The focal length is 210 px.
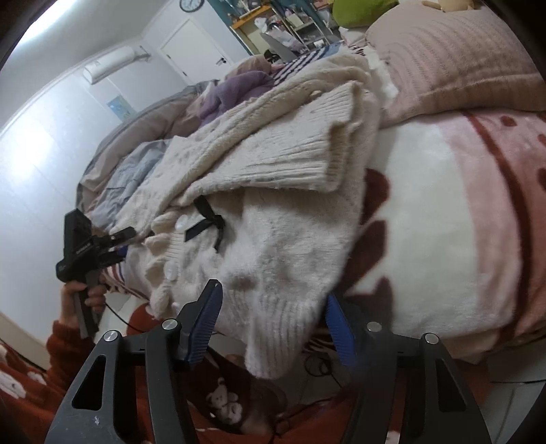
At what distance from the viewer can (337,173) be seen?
0.366ft

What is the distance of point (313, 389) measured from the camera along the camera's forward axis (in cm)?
46.7

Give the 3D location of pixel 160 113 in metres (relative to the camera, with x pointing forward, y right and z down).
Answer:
(0.719, -0.468, -0.511)

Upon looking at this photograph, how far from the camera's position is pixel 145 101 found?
2367mm

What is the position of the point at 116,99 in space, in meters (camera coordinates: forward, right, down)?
(1.969, -2.211, -1.921)

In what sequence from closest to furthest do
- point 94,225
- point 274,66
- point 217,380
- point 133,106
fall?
point 217,380
point 94,225
point 274,66
point 133,106

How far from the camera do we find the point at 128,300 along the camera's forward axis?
1.53m

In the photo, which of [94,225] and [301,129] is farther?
[94,225]

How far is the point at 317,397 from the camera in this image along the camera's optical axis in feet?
1.47

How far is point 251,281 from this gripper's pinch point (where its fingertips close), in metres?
0.01

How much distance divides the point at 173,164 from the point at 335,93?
29.1cm

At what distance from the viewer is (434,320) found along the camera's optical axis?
73mm

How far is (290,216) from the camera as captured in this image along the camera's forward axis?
13.0cm

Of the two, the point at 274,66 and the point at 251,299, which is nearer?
the point at 251,299

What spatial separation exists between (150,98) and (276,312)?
12.058 ft

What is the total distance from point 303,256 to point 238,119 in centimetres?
15.0

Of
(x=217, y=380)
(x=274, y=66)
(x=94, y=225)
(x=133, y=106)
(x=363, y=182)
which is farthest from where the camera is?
(x=133, y=106)

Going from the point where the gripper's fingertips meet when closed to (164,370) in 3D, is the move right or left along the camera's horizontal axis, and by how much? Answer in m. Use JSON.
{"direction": "left", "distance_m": 0.034}

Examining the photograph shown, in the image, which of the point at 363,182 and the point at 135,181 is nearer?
the point at 363,182

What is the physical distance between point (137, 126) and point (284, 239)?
0.86 meters

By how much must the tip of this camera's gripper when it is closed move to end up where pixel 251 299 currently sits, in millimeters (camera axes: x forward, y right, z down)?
(0, -12, 7)

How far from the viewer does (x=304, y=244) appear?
0.12 meters

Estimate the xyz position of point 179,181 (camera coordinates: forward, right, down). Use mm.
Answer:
(225, -104, -58)

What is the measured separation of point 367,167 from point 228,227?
0.12 m

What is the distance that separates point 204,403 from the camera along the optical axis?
0.34m

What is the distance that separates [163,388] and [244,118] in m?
0.21

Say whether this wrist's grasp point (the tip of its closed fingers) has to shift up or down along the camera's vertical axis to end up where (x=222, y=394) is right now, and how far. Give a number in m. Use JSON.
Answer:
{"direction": "down", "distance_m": 0.337}
